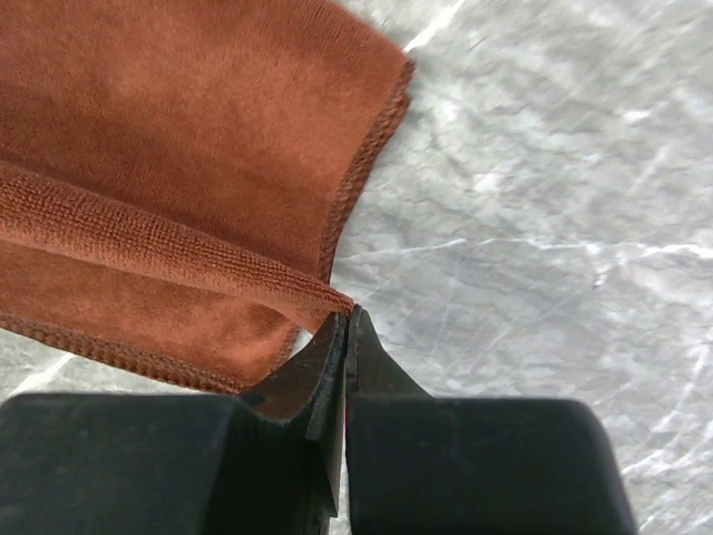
Query: Of pixel (x=359, y=330) and pixel (x=513, y=324), is the latter farther from the camera? (yes/no)
Result: yes
Query: Which of pixel (x=59, y=32) or pixel (x=664, y=77) is the shorter distance from the camera?
Result: pixel (x=59, y=32)
Query: Estimate how far from the lens pixel (x=432, y=31) is. Use m. Round it.
Result: about 0.18 m
Query: Taking depth into account, what's the distance between pixel (x=59, y=32) and pixel (x=432, y=31)? Use m. Round it.
Result: about 0.14 m
Query: I want to know how far pixel (x=51, y=23) is from the camera. Use m. Round it.
Result: about 0.16 m
Query: At what distance from the camera does pixel (x=132, y=36) appear? Use m. Round it.
Result: about 0.16 m
